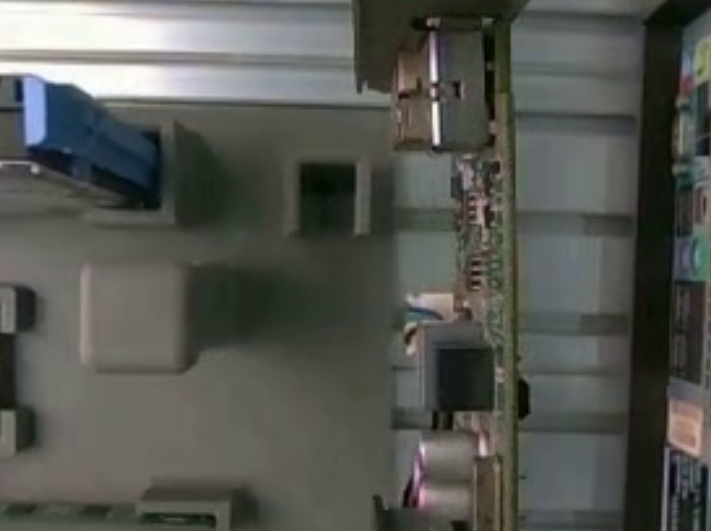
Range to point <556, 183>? 15.9 inches.
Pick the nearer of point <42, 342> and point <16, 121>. Point <16, 121>.
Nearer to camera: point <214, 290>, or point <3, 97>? Point <3, 97>.
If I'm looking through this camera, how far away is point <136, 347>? 10.3 inches.
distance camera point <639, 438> 15.3 inches.
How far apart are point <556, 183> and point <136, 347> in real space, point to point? 8.0 inches.
